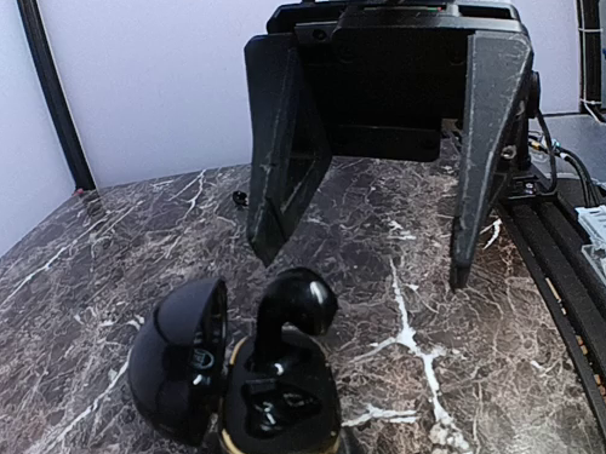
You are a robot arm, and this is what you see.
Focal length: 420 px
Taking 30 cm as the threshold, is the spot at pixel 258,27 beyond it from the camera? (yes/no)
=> yes
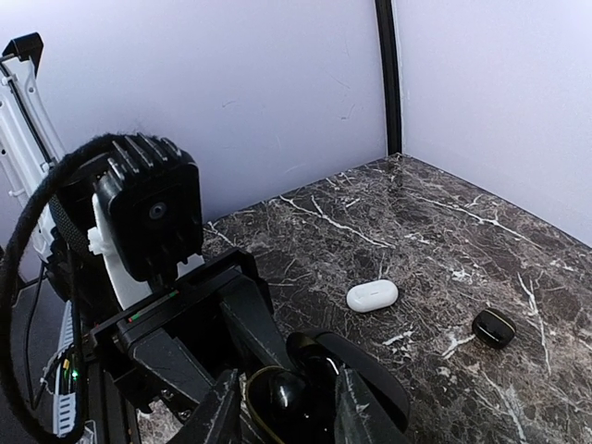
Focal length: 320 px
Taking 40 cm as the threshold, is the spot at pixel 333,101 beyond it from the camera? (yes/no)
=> yes
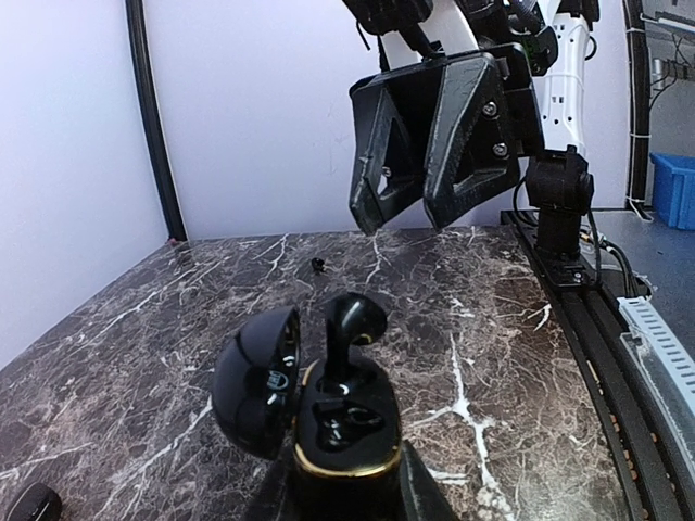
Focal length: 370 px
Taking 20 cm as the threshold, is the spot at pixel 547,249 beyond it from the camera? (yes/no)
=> yes
